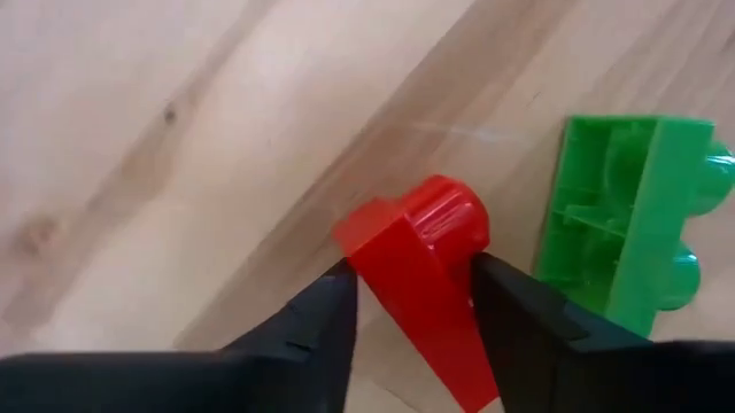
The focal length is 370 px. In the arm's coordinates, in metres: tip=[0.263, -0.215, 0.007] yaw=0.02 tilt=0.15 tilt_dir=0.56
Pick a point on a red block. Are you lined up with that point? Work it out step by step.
Red block: at (422, 279)
Spot straight below the gripper: (405, 275)
Gap right in the picture ≈ -0.002 m
Gap up in the picture ≈ 0.010 m
Picture right, in the arm's axes = (cos(yaw), sin(yaw)) = (cos(0.02), sin(0.02)) = (1.000, 0.020)
Picture up, in the arm's axes = (-sin(yaw), cos(yaw)) = (-0.020, 1.000)
Move = gap right × picture right + gap up × picture up = -0.002 × (1.000, 0.020) + 0.010 × (-0.020, 1.000) = (-0.002, 0.010) m
New position = tip + move = (0.263, -0.215) + (-0.002, 0.010) = (0.261, -0.205) m
Distance to move = √((-0.002)² + 0.010²) = 0.010 m
Lined up (within 0.02 m)? 0.010 < 0.02, so yes
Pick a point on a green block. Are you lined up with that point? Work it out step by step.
Green block: at (626, 221)
Spot straight below the gripper: (405, 275)
Gap right in the picture ≈ 0.053 m
Gap up in the picture ≈ 0.020 m
Picture right, in the arm's axes = (cos(yaw), sin(yaw)) = (cos(0.02), sin(0.02)) = (1.000, 0.020)
Picture up, in the arm's axes = (-sin(yaw), cos(yaw)) = (-0.020, 1.000)
Move = gap right × picture right + gap up × picture up = 0.053 × (1.000, 0.020) + 0.020 × (-0.020, 1.000) = (0.053, 0.021) m
New position = tip + move = (0.263, -0.215) + (0.053, 0.021) = (0.316, -0.194) m
Distance to move = √(0.053² + 0.021²) = 0.057 m
Lined up (within 0.02 m)? 0.057 ≥ 0.02, so no
